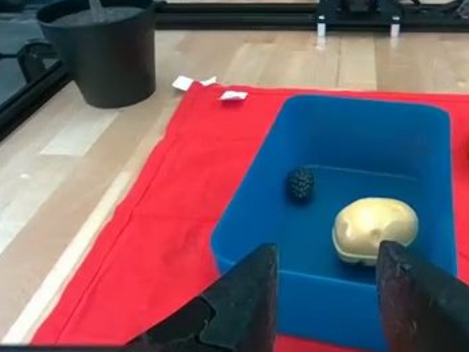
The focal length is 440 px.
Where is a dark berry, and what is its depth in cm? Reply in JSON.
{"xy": [300, 178], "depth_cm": 34.7}
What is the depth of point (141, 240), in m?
0.32
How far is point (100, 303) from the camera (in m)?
0.28
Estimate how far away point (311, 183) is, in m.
0.35
